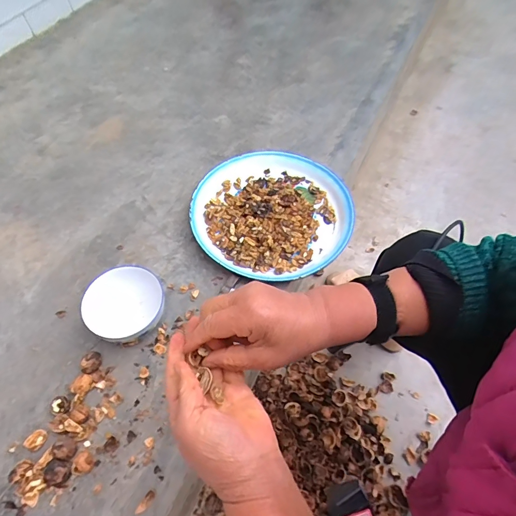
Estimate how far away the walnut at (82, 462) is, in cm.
55.7
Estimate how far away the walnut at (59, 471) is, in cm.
54.5
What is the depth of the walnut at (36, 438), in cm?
57.5
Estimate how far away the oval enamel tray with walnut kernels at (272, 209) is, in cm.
80.5
